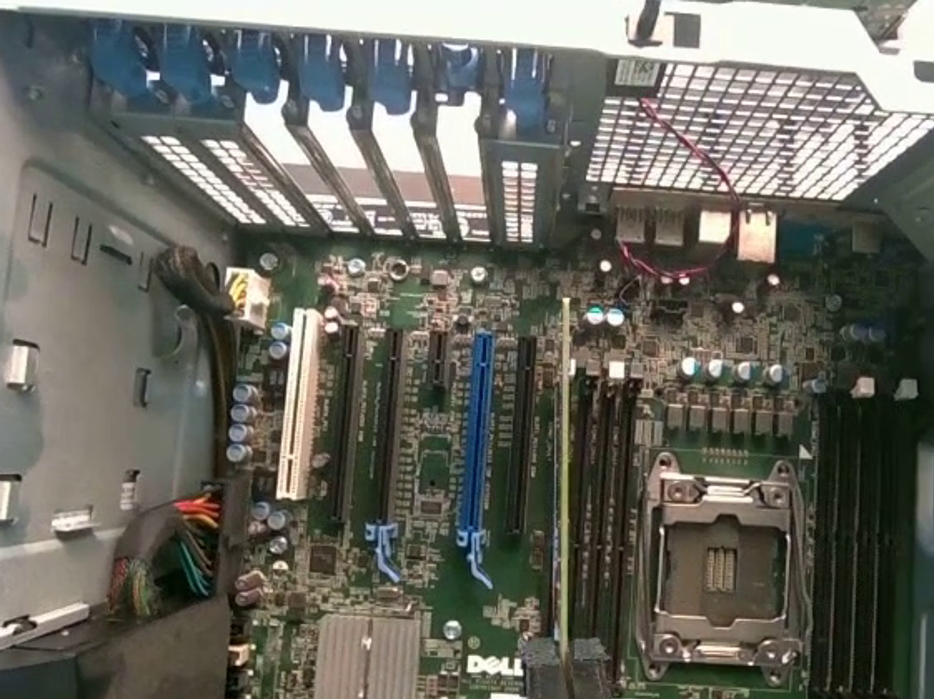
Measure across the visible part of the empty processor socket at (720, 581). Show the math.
Actual size ≈ 8.4 cm
Edges: (716, 663), (726, 477)
Size in the image = sqrt((726 - 716)^2 + (663 - 477)^2) = 186 px
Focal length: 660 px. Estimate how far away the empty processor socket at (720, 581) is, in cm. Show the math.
Depth = focal length * actual size / size in the image = 660 * 8.4 / 186 = 29.8 cm
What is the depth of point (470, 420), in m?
0.300
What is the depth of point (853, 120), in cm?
21.7
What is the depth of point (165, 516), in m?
0.245
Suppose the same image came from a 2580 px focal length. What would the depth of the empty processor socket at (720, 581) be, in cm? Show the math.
Depth = focal length * actual size / size in the image = 2580 * 8.4 / 186 = 116.5 cm
